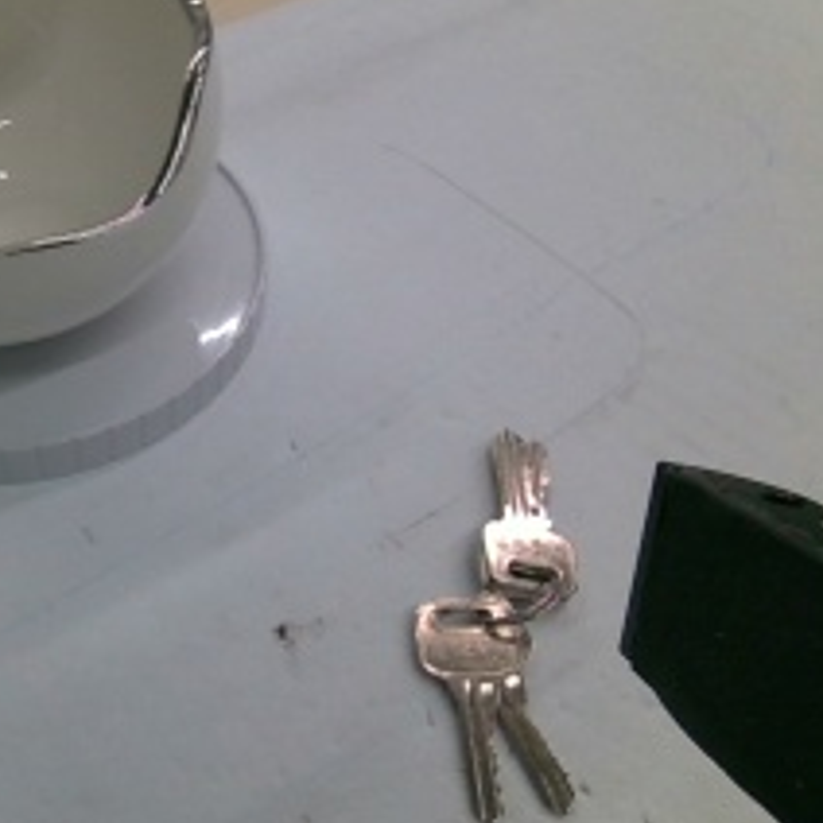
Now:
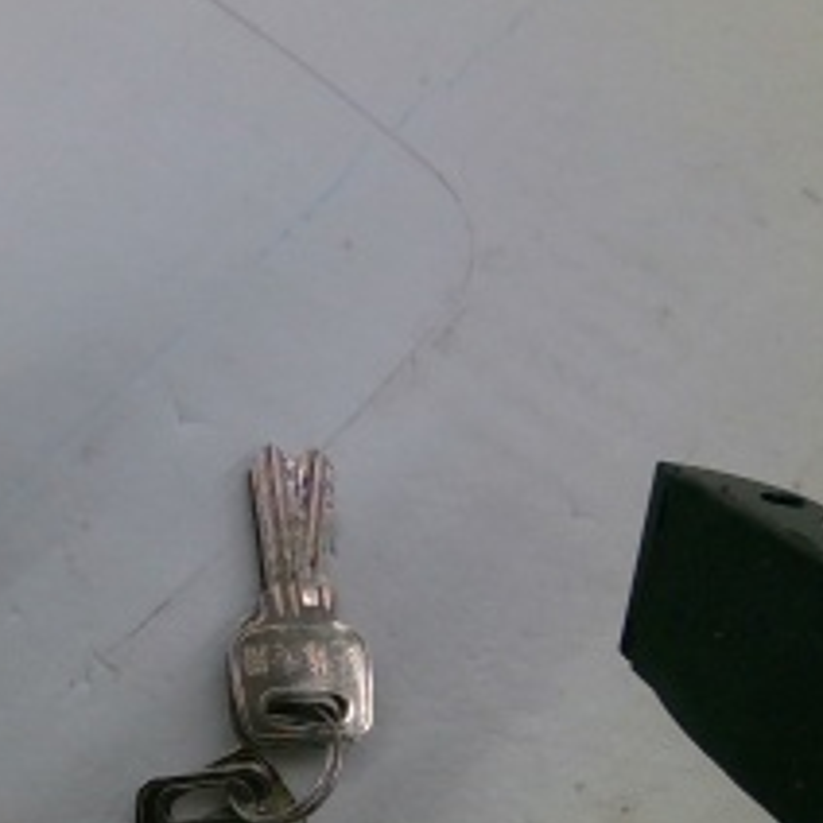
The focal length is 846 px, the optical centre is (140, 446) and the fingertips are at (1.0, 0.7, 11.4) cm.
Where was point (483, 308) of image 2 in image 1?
[652, 381]
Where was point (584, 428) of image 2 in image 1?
[726, 459]
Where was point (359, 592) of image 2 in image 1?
[566, 526]
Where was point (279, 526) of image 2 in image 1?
[512, 479]
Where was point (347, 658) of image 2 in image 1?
[561, 549]
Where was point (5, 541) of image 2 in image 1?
[329, 464]
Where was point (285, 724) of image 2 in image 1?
[519, 579]
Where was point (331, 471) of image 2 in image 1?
[546, 456]
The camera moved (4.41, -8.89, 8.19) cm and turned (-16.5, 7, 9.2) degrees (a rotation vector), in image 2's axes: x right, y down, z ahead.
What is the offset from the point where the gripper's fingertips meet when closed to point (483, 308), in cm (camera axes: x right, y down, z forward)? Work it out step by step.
Match in image 1: (652, 381)
Lens distortion: small
Without the rotation = (652, 381) rotated by (16.5, -7, -9.2) degrees = (517, 60)
Disparity in y = 60 - 308 = -248 px
Pixels from centre = 60 - 446 = -386 px
Depth = (focal length * move down - pixels from centre * move ahead) / disparity = (846 * (-8.89) - (-386) * 8.19) / (-248) = (-7520.94 - (-3161.34)) / (-248) = -4359.6 / (-248) = 17.6 cm
Right of the camera = (x - centre x) * depth / focal length = (483 - 140) * 17.6 / 846 = 7.1 cm
Down from the camera = (y - centre y) * depth / focal length = (308 - 446) * 17.6 / 846 = -2.9 cm
Offset = (right, down, depth) - fingertips = (7.1, -2.9, 17.6) - (1.0, 0.7, 11.4) = (6.1, -3.6, 6.2) cm
Between the fingers? no
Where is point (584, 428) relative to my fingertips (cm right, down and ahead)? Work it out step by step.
Match in image 1: (726, 459)
Lens distortion: small
Without the rotation = (726, 459) rotated by (16.5, -7, -9.2) degrees = (585, 133)
Disparity in y = 133 - 428 = -295 px
Pixels from centre = 133 - 446 = -313 px
Depth = (focal length * move down - pixels from centre * move ahead) / disparity = (846 * (-8.89) - (-313) * 8.19) / (-295) = (-7520.94 - (-2563.47)) / (-295) = -4957.47 / (-295) = 16.8 cm
Right of the camera = (x - centre x) * depth / focal length = (584 - 140) * 16.8 / 846 = 8.8 cm
Down from the camera = (y - centre y) * depth / focal length = (428 - 446) * 16.8 / 846 = -0.4 cm
Offset = (right, down, depth) - fingertips = (8.8, -0.4, 16.8) - (1.0, 0.7, 11.4) = (7.8, -1.1, 5.4) cm
Between the fingers? no
